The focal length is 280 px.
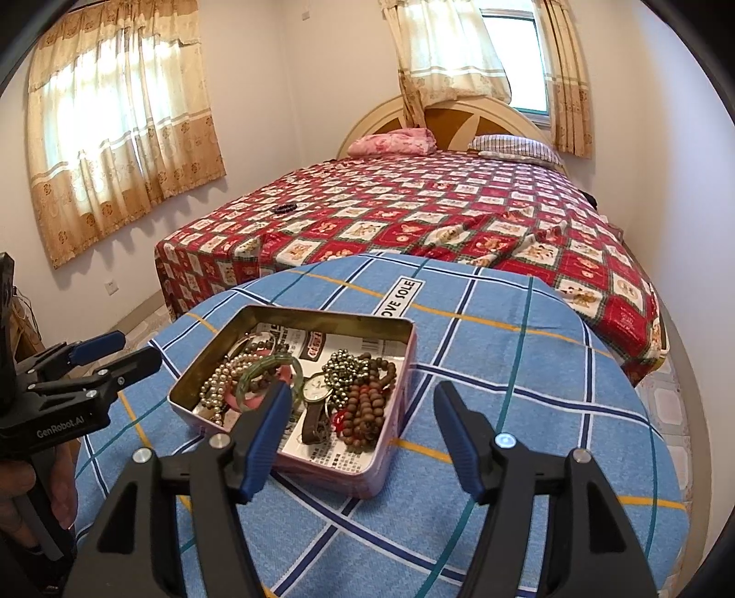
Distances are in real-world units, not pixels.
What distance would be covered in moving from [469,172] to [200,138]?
185.3cm

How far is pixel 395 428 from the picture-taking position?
18.9cm

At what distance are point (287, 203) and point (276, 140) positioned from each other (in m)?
1.849

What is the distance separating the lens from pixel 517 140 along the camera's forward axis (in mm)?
1359

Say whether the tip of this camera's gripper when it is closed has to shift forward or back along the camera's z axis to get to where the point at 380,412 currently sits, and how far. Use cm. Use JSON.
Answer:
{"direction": "forward", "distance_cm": 6.5}

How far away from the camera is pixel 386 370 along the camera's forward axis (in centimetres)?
24.8

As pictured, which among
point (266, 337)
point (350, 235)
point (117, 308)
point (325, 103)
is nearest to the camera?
point (266, 337)

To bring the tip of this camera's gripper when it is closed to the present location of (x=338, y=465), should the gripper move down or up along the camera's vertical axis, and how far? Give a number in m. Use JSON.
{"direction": "down", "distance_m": 0.078}

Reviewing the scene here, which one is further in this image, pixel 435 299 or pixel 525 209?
pixel 525 209

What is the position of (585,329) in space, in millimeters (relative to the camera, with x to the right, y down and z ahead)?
(253, 17, 238)

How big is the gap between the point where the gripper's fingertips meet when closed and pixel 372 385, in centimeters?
9.3

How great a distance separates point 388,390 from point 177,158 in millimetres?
2090

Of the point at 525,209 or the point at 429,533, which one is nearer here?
the point at 429,533

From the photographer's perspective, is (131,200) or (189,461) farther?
(131,200)

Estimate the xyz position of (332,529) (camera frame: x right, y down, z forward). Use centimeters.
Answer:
(-1.8, 14.7, 15.0)

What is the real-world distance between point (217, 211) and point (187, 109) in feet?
4.004

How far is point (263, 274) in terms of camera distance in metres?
0.630

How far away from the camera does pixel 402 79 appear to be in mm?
1599

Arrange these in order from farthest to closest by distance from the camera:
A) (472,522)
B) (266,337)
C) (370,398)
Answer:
(266,337)
(370,398)
(472,522)

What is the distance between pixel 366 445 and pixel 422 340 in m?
0.130

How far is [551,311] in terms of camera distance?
26.6 centimetres

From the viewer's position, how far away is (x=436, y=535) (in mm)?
135

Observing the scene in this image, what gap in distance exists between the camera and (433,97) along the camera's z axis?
5.226 ft

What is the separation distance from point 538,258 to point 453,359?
10.71 inches

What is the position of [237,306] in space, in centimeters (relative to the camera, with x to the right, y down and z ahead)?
(-17.3, -1.1, 37.5)

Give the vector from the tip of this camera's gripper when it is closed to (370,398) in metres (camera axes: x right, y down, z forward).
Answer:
(0.008, 0.027, 0.075)

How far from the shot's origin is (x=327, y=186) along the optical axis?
1.067m
